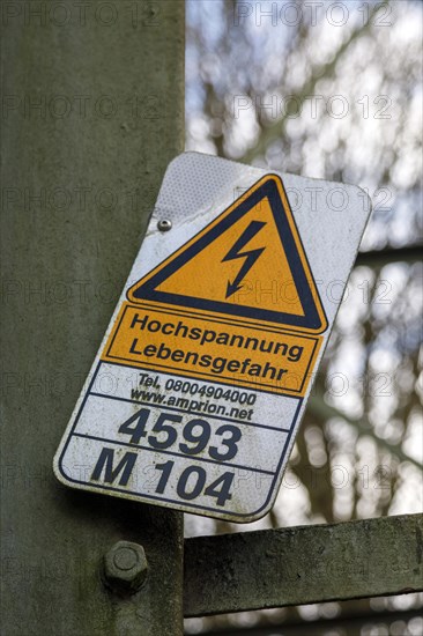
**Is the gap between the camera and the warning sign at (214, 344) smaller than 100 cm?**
nope

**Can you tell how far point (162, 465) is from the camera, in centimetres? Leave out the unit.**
145.6

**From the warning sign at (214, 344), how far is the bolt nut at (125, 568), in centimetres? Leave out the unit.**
21.1

